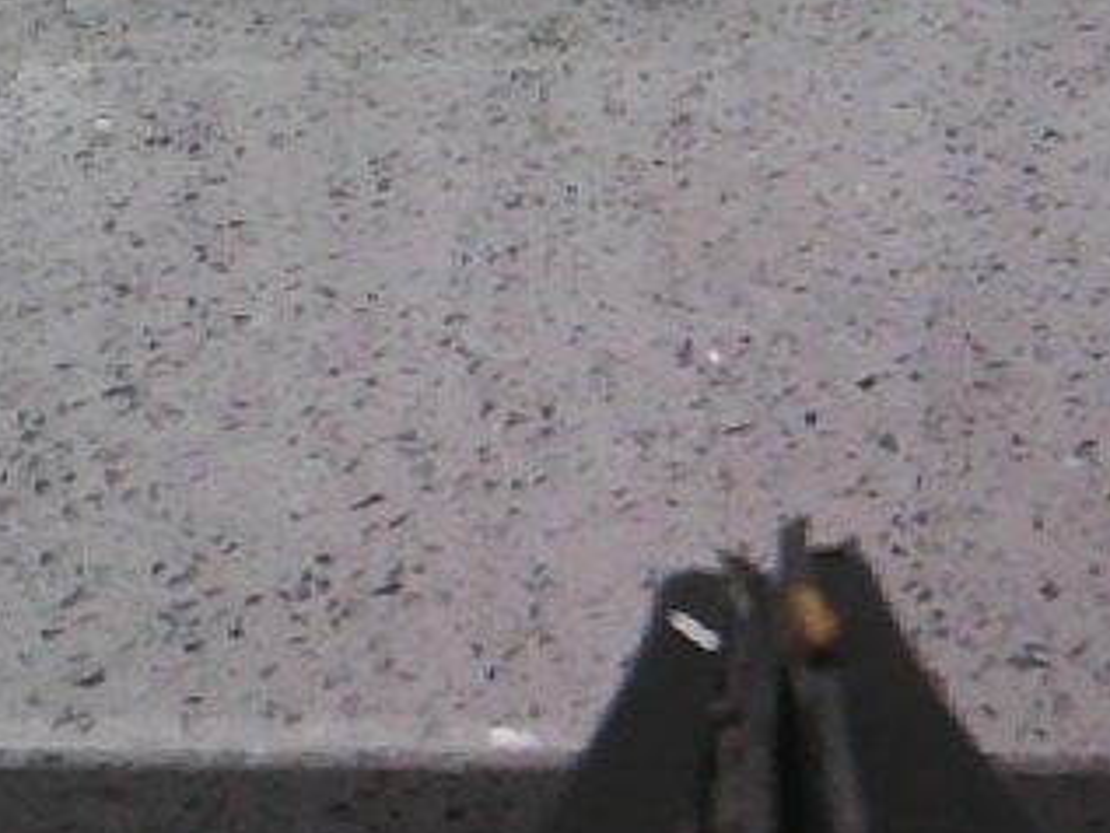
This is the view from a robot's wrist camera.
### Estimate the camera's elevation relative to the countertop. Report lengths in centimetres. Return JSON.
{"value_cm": 14.2}

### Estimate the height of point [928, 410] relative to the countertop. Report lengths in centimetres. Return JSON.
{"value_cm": 0.0}

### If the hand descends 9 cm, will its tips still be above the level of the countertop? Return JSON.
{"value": false}

